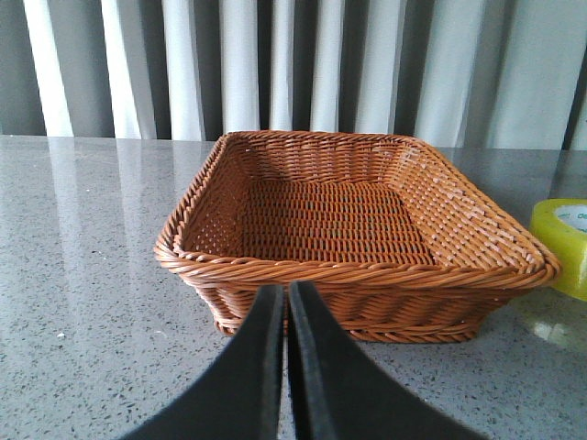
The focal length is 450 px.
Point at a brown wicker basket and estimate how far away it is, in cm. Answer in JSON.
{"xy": [408, 252], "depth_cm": 39.2}
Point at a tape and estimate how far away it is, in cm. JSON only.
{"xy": [559, 219], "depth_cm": 39.4}
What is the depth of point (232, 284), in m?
0.248
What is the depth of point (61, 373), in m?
0.262
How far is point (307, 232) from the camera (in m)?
0.425
